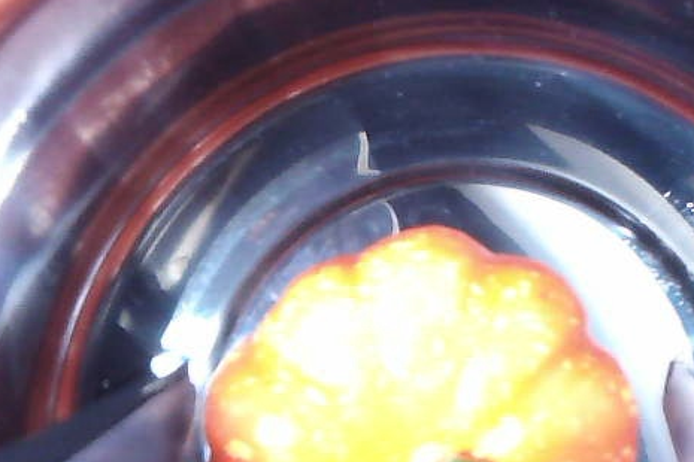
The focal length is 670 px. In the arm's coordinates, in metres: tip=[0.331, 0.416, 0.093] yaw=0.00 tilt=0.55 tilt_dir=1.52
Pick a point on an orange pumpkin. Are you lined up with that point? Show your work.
Orange pumpkin: at (390, 370)
Where the gripper would land: (432, 378)
Offset right in the picture ≈ -0.007 m
Offset up in the picture ≈ 0.001 m
Picture right, in the arm's axes = (cos(yaw), sin(yaw)) = (cos(0.00), sin(0.00)) = (1.000, 0.000)
Picture up, in the arm's axes = (-sin(yaw), cos(yaw)) = (0.000, 1.000)
Move = offset right × picture right + offset up × picture up = -0.007 × (1.000, 0.000) + 0.001 × (0.000, 1.000) = (-0.007, 0.001) m
Target = tip + move = (0.331, 0.416) + (-0.007, 0.001) = (0.324, 0.417) m
Distance to move = √((-0.007)² + 0.001²) = 0.007 m
Lined up (within 0.02 m)? 0.007 < 0.02, so yes
